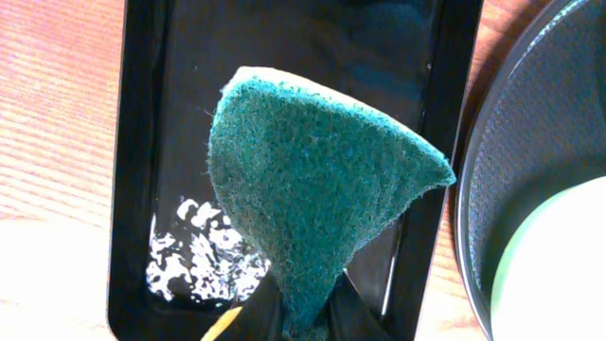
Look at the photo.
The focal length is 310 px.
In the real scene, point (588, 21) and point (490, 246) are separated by one hundred sixty-five millimetres, point to point.
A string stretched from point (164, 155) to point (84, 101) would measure sixty-two millimetres.
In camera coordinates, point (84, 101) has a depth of one hundred ninety-eight millimetres.
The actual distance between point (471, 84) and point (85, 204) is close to two hundred seventy-six millimetres.
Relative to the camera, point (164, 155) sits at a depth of two hundred three millimetres.
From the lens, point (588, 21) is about two hundred four millimetres away.
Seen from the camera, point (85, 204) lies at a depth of two hundred seven millimetres.
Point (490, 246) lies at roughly two hundred twenty-two millimetres from the camera.
